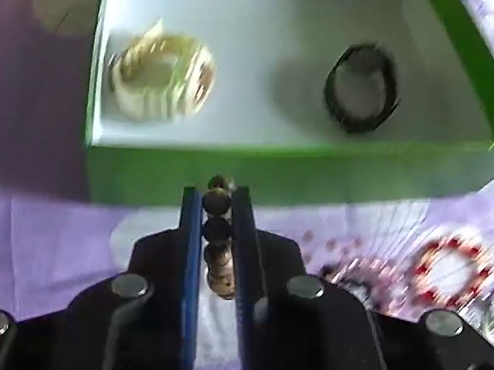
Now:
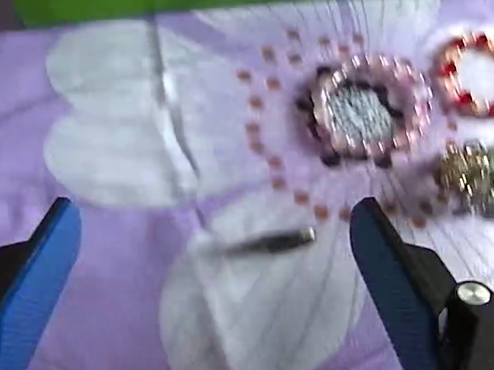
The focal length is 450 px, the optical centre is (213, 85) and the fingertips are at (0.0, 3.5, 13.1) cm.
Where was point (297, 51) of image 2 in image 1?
[308, 252]
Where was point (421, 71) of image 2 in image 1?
[401, 271]
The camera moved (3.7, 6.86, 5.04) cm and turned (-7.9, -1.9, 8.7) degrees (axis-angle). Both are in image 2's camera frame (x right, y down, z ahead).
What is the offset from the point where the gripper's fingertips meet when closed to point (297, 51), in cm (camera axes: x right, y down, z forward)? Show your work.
Match in image 1: (308, 252)
Lens distortion: too large to triangulate
Estimated depth ≈ 20.5 cm
Right of the camera = (x − centre x) × depth ÷ focal length = (297 − 213) × 20.5 ÷ 450 = 3.8 cm
Down from the camera = (y − centre y) × depth ÷ focal length = (51 − 85) × 20.5 ÷ 450 = -1.5 cm
From the fingertips = (right, down, depth) − fingertips = (3.8, -1.5, 20.5) − (0.0, 3.5, 13.1) = (3.8, -5.0, 7.4) cm
Between the fingers? no
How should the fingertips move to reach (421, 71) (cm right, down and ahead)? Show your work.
Match in image 1: (401, 271)
Lens distortion: too large to triangulate
Estimated depth ≈ 20.6 cm
Right of the camera ≈ 10.3 cm
Down from the camera ≈ -0.7 cm
From the fingertips = (right, down, depth) − fingertips = (10.3, -0.7, 20.6) − (0.0, 3.5, 13.1) = (10.3, -4.2, 7.5) cm
Between the fingers? no
